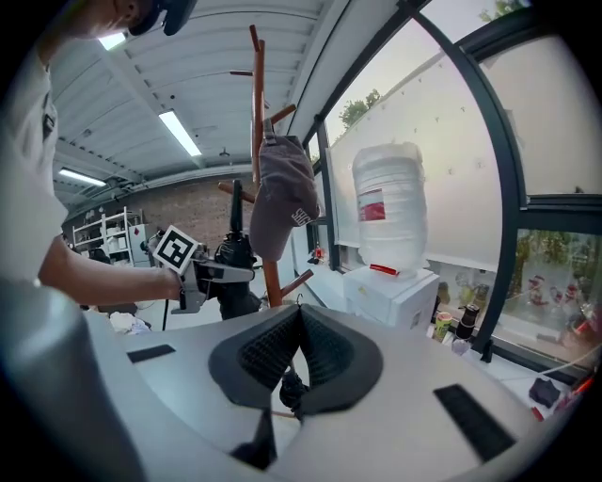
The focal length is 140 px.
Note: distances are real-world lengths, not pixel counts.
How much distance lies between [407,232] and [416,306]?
256 mm

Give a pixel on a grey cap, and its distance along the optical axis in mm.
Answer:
(283,202), 240 mm

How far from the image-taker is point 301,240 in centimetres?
282.0

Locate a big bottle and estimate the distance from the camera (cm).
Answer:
[390,208], 39.8 cm

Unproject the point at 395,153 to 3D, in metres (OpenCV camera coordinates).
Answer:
(0.296, -0.263, 0.362)

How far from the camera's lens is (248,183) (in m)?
3.41

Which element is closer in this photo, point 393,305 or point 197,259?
point 197,259

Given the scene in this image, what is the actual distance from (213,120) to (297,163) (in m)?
2.69

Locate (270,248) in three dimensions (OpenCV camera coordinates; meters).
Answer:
(-0.061, 0.021, 0.273)

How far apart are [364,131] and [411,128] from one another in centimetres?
50.4

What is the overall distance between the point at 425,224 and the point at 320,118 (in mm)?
2124

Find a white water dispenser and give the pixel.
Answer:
(390, 293)

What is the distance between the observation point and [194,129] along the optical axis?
1734 millimetres

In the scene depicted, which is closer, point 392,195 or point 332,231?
point 392,195

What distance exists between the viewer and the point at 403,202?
0.38 metres

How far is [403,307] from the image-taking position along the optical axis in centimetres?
35.0

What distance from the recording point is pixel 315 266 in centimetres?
222.9

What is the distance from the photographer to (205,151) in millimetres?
2483

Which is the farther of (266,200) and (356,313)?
(356,313)

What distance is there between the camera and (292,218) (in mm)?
263
